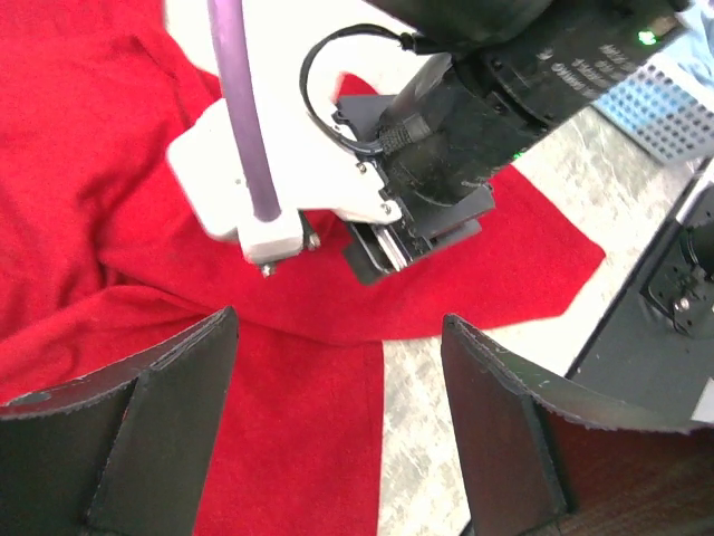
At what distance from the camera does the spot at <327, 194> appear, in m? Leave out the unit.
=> 0.165
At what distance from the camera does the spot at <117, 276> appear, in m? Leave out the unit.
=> 0.321
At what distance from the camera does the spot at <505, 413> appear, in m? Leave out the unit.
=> 0.085
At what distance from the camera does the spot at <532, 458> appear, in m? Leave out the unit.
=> 0.072
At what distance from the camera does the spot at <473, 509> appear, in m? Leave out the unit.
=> 0.108
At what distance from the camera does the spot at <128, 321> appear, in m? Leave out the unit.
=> 0.310
